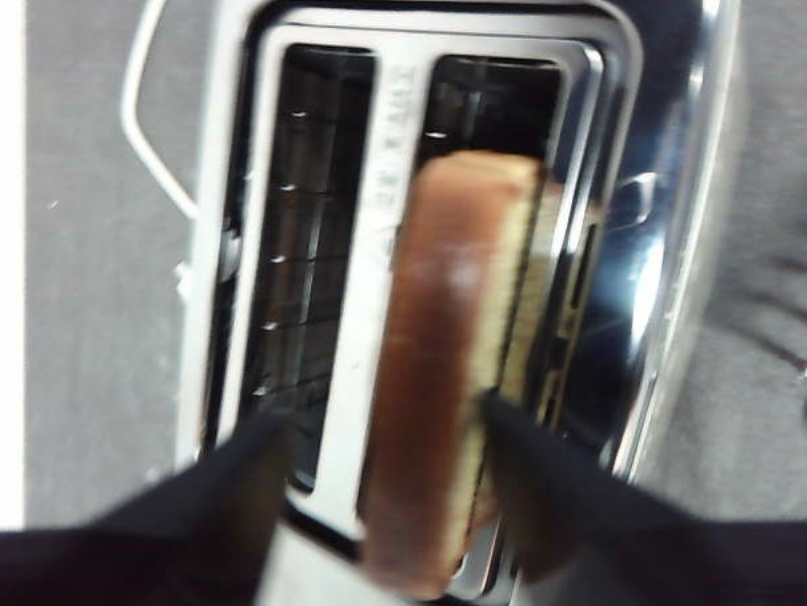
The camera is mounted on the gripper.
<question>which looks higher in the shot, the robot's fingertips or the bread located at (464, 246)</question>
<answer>The bread located at (464, 246)</answer>
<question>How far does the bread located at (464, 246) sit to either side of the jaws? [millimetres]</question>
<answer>Right by 15 mm</answer>
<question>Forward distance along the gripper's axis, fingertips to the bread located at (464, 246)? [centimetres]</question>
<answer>1.8 cm</answer>
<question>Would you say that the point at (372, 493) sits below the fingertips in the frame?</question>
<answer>Yes</answer>
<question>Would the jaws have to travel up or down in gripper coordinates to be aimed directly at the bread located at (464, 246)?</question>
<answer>Up</answer>
